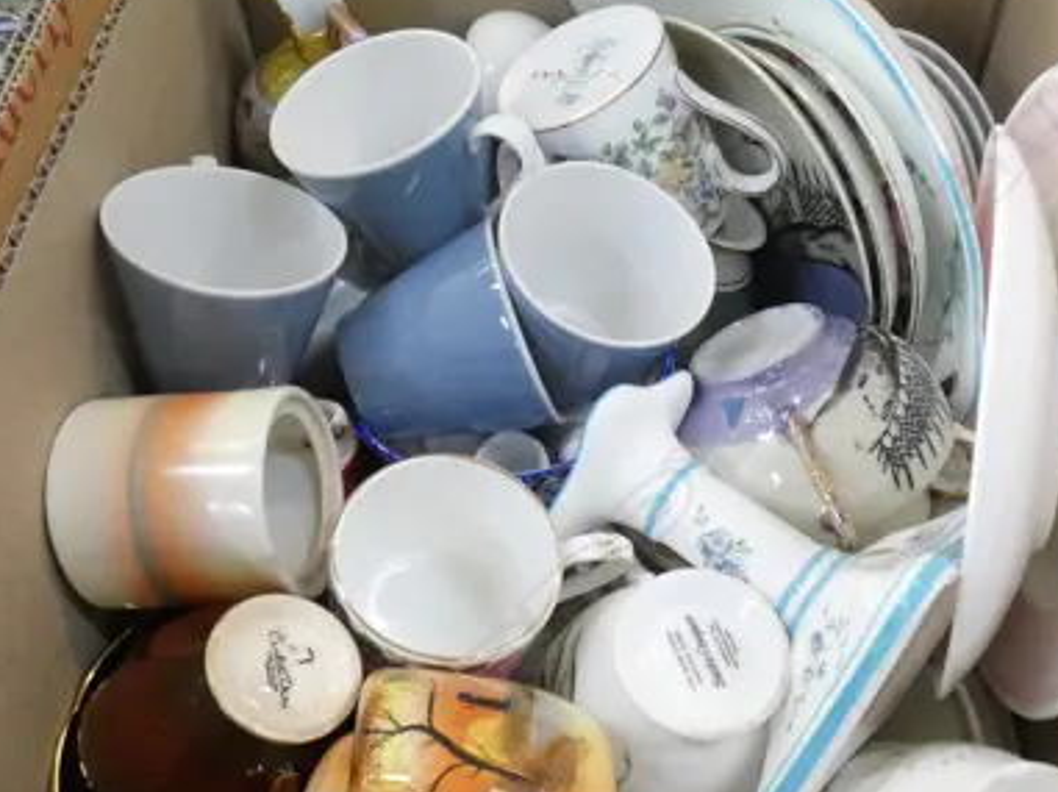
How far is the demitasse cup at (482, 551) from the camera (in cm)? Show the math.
Edges: (329, 565), (636, 565)
Physical size ≈ 11.9 cm
Size in pixels = 636 − 329 = 307 px
Focal length ≈ 1350 px
Depth = focal length × physical size ÷ size in pixels = 1350 × 11.9 ÷ 307 = 52.3 cm
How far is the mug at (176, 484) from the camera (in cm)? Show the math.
Edges: (44, 497), (344, 497)
Physical size ≈ 11.0 cm
Size in pixels = 344 − 44 = 300 px
Depth = focal length × physical size ÷ size in pixels = 1350 × 11.0 ÷ 300 = 49.5 cm
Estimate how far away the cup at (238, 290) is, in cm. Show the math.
Edges: (101, 239), (347, 239)
Physical size ≈ 9.4 cm
Size in pixels = 347 − 101 = 246 px
Depth = focal length × physical size ÷ size in pixels = 1350 × 9.4 ÷ 246 = 51.6 cm
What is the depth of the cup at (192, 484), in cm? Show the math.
Edges: (44, 497), (344, 497)
Physical size ≈ 11.0 cm
Size in pixels = 344 − 44 = 300 px
Depth = focal length × physical size ÷ size in pixels = 1350 × 11.0 ÷ 300 = 49.5 cm
